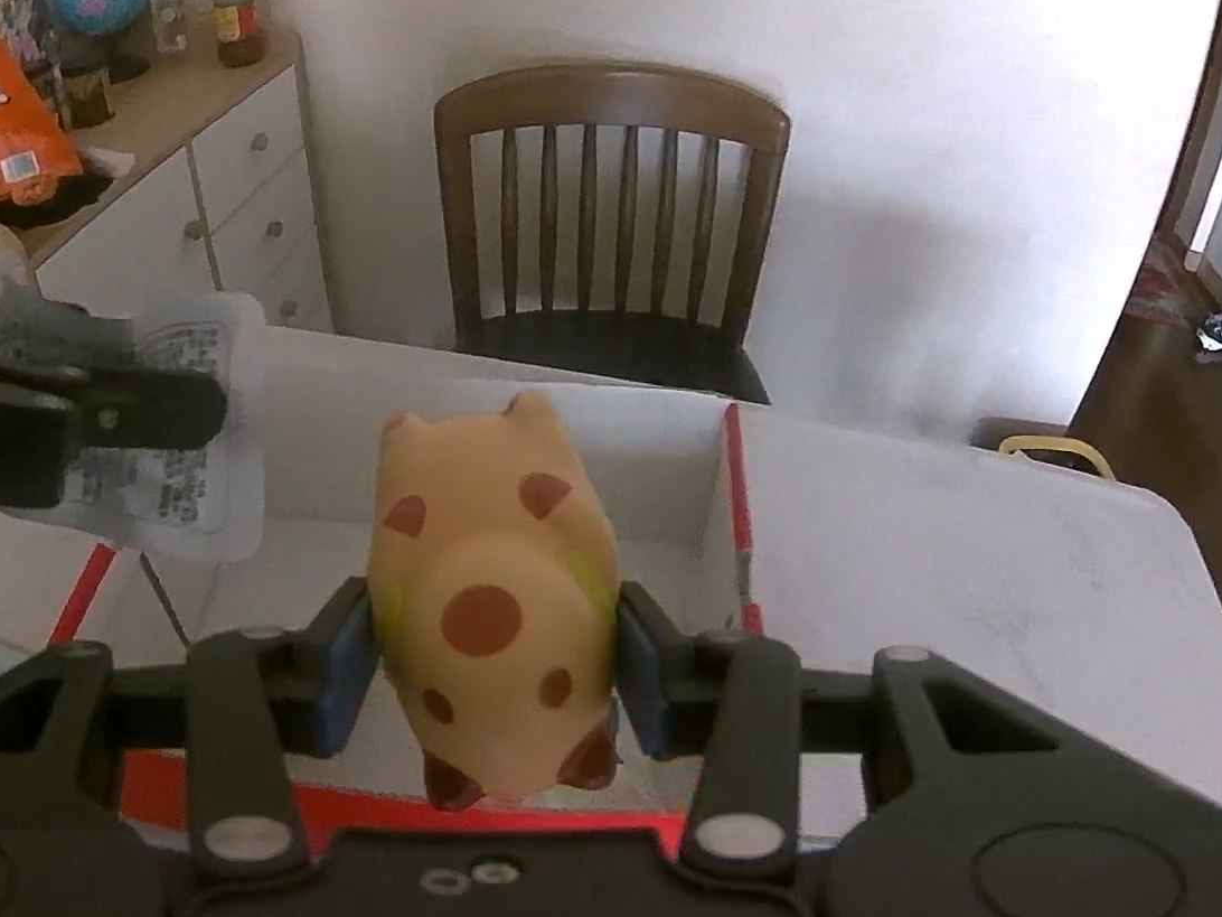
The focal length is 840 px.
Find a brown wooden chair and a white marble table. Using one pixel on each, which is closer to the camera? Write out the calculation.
Brown wooden chair: at (612, 209), depth ≈ 104.0 cm
White marble table: at (1018, 591), depth ≈ 39.4 cm
Depths: 39.4 < 104.0
Closer: white marble table
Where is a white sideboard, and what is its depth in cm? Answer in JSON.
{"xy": [225, 176], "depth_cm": 89.1}
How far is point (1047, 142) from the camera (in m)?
0.810
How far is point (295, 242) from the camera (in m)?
1.111
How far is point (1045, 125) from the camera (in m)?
0.799
